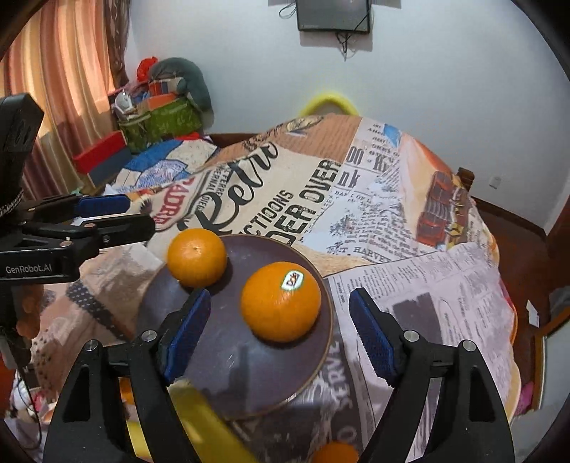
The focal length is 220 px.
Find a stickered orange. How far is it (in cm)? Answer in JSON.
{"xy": [280, 301], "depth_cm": 15.6}
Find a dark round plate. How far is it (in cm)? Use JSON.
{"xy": [228, 374], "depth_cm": 15.9}
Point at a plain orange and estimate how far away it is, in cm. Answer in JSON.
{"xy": [197, 257], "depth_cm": 19.9}
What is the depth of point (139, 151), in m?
1.347
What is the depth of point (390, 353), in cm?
6.5
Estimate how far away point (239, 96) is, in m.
1.292
